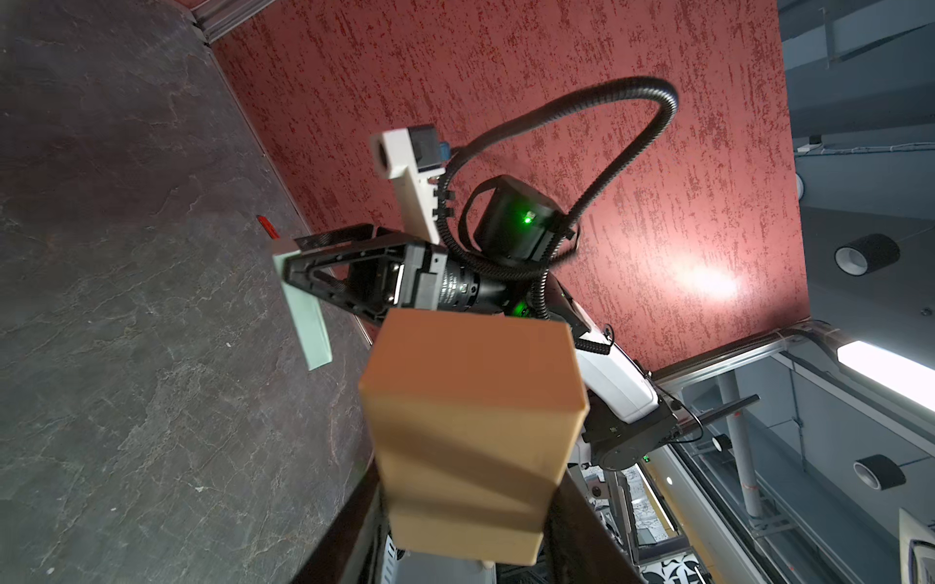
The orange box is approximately 4.5 centimetres in width.
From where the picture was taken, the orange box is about 6.8 centimetres away.
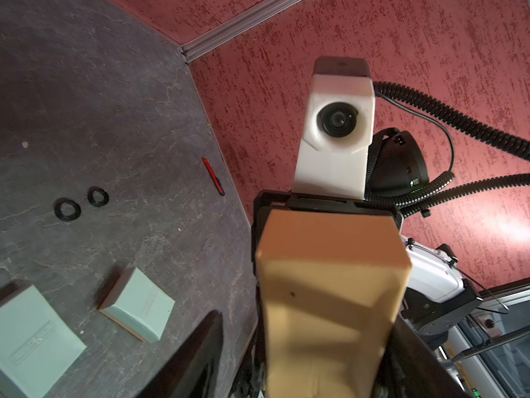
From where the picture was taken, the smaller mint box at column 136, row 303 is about 29.8 centimetres away.
